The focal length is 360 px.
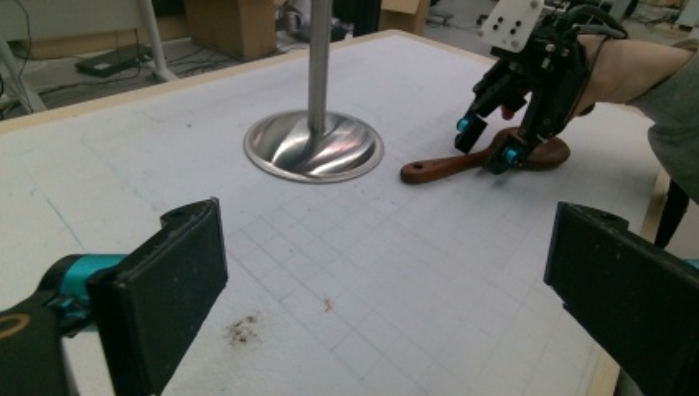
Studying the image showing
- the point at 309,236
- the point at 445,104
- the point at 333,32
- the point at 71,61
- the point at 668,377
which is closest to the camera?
the point at 668,377

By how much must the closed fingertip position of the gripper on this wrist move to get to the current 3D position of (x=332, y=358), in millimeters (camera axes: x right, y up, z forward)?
(-20, -86, 94)

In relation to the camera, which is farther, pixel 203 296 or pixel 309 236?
pixel 309 236

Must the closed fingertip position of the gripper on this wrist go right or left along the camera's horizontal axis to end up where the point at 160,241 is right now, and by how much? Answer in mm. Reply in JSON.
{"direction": "left", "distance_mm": 44}

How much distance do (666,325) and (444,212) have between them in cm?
25.6

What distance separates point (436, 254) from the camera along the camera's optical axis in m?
0.28

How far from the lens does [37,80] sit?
1797 millimetres

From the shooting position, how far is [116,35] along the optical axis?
2.04 meters

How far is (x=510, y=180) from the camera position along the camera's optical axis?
0.37 m

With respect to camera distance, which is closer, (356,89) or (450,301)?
(450,301)

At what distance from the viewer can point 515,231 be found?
0.31 metres

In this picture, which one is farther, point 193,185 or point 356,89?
point 356,89

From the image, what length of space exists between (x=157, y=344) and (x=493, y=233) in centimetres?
28.8

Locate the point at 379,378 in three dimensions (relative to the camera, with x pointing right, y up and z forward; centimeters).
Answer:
(1.7, -10.2, 20.2)

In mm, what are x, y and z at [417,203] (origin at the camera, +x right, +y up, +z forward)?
(62, -5, 325)

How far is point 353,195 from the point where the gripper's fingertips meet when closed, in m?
0.21

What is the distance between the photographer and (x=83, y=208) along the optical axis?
0.28m

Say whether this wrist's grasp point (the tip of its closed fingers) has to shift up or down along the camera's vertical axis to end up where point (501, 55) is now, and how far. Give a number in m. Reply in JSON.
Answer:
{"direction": "up", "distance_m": 0.136}

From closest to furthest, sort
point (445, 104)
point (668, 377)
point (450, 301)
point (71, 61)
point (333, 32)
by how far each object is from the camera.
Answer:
1. point (668, 377)
2. point (450, 301)
3. point (445, 104)
4. point (71, 61)
5. point (333, 32)

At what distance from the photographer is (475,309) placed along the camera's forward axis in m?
0.24

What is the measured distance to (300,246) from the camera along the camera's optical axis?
0.27 metres

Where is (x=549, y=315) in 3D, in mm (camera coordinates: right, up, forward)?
(138, -81, 245)

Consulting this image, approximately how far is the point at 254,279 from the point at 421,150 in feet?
0.77

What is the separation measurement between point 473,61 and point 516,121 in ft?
0.77

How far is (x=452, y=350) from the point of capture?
218 mm

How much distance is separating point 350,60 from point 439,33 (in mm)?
3023

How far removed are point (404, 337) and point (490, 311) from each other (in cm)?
6.6
